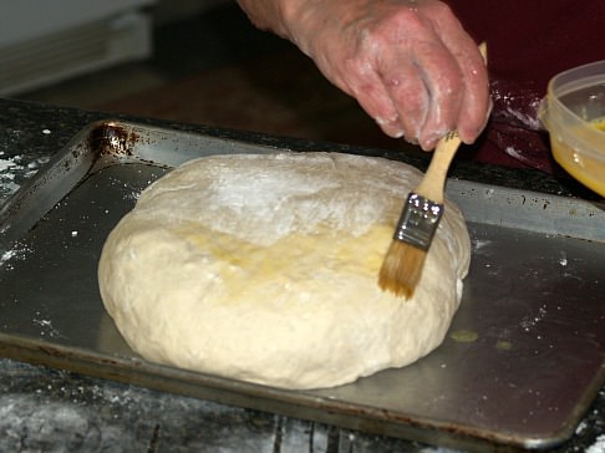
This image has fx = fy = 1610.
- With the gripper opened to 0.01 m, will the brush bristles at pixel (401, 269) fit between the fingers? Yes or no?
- no
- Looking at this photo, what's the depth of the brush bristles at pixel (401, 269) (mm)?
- 1201 mm
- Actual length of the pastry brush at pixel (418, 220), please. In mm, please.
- 198 mm
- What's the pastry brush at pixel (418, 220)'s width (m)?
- 0.028 m
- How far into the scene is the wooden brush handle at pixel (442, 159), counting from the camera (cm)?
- 123.7 cm
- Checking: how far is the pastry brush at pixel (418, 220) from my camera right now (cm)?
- 120.5 cm
